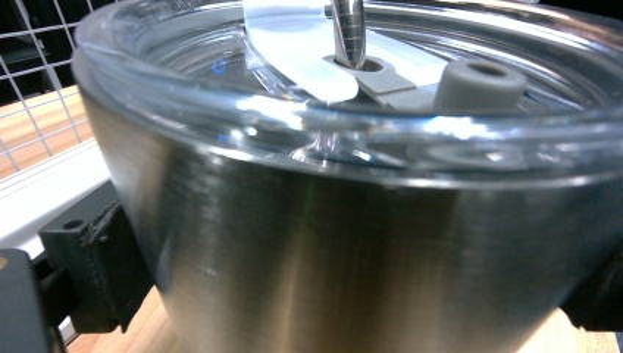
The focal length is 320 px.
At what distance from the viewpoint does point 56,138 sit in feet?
1.054

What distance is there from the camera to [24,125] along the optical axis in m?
0.336

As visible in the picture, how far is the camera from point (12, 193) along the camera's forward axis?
228mm

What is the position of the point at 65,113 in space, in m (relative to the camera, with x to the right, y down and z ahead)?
(-0.283, -0.072, 0.363)

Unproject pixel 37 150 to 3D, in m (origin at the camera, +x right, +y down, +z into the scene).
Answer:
(-0.263, -0.025, 0.303)

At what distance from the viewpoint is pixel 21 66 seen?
3.738 ft

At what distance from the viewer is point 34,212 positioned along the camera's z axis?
214 mm

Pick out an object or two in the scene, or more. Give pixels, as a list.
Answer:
- steel wall (353,249)
- straw (350,28)
- clear lid (221,81)

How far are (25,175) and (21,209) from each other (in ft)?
0.135

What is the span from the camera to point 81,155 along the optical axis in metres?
0.269

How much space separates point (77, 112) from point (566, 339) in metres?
0.483

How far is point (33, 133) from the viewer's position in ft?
1.074

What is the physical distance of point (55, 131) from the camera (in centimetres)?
33.0
